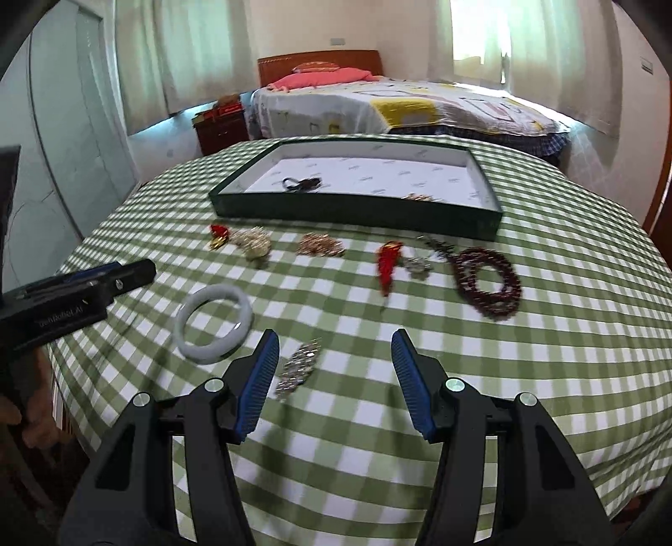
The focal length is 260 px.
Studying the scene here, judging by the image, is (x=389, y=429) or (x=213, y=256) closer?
(x=389, y=429)

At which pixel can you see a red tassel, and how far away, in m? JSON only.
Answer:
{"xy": [387, 266], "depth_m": 0.204}

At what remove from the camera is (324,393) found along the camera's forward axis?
0.142 metres

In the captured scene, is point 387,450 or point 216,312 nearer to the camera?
point 387,450

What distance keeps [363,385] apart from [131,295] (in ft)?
0.838

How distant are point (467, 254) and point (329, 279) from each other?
123 millimetres

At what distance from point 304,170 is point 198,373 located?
1.098ft

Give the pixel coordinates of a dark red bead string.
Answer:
(489, 281)

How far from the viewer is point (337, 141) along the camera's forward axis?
0.403 m

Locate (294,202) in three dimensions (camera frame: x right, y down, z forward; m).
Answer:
(-0.043, -0.071, 0.261)

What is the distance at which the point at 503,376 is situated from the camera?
0.430 feet

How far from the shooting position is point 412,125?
0.647 metres

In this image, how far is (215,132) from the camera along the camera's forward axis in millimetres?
1830

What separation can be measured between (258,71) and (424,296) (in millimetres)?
2675

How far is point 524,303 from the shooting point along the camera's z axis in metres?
0.169

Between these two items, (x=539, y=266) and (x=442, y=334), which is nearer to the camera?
(x=442, y=334)

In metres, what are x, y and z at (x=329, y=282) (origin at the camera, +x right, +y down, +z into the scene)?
(-0.005, 0.009, 0.209)

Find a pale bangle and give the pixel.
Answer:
(214, 321)

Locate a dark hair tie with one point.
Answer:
(300, 183)

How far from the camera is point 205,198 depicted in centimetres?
36.6

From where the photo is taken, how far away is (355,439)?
0.118 metres

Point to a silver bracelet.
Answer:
(298, 365)
